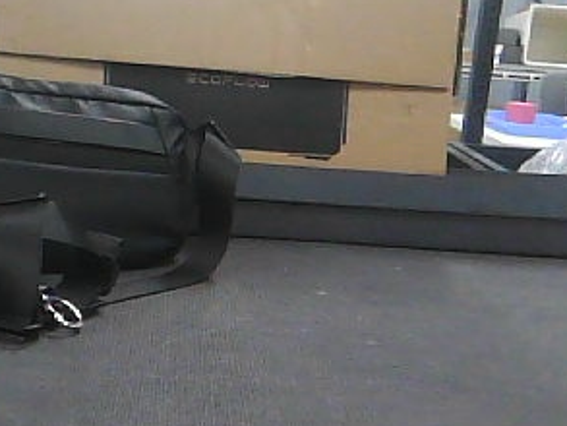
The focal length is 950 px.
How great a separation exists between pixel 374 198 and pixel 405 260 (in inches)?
2.67

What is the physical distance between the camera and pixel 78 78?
0.97m

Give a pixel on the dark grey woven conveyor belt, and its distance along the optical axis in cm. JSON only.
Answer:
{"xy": [564, 415], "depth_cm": 60.4}

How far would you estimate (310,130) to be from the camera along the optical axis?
3.296 ft

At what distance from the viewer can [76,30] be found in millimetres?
960

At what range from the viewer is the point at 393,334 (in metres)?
0.73

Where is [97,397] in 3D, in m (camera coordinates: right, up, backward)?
(-0.111, -0.110, -0.561)

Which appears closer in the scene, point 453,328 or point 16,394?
point 16,394

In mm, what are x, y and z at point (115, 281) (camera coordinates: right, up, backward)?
(-136, -55, -761)

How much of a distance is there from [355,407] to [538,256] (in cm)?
44.7

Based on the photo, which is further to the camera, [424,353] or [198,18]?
[198,18]

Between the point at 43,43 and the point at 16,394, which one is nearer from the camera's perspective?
the point at 16,394

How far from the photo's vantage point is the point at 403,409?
58.8 centimetres

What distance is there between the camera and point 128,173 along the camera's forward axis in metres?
0.78

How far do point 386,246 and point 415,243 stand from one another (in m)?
0.03

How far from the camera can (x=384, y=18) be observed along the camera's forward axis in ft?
3.27

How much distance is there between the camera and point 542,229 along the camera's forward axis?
973 mm

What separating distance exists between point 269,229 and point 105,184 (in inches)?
8.48
